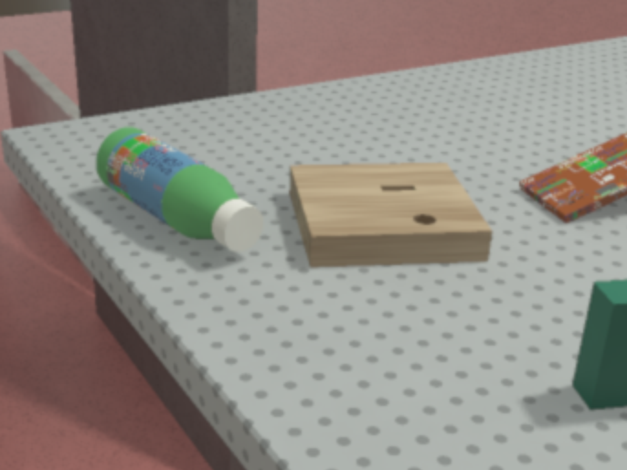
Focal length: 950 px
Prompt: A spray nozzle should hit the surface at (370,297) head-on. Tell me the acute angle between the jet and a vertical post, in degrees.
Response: 0°

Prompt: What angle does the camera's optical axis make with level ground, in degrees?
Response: 27°

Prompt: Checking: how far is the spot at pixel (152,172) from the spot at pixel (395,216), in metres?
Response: 0.159 m

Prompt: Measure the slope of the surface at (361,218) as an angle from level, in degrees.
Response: 0°

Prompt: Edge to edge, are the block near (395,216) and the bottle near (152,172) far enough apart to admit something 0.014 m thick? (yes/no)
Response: Yes

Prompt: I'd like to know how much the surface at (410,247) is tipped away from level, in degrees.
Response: 90°

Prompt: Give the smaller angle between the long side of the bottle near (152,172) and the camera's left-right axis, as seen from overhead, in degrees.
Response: 49°

